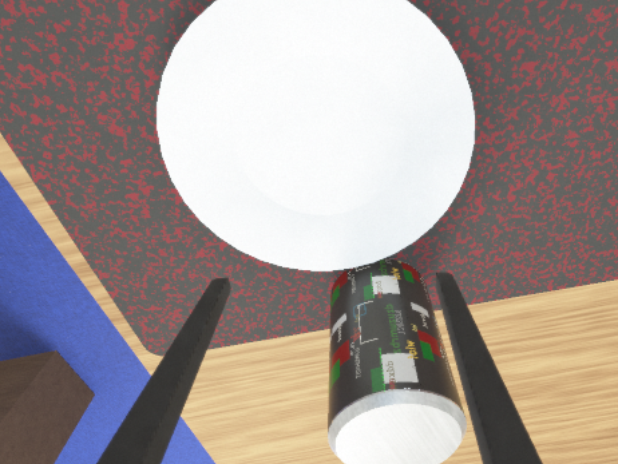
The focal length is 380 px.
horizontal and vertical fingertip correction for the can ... 1.0 inches to the right, 3.4 inches down
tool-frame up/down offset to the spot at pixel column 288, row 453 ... 13.5 inches down
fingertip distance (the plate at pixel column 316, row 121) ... 4.8 inches
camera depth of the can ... 7.5 inches
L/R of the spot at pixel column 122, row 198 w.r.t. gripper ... left
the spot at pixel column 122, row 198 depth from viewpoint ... 9.6 inches
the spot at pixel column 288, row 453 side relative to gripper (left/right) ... left
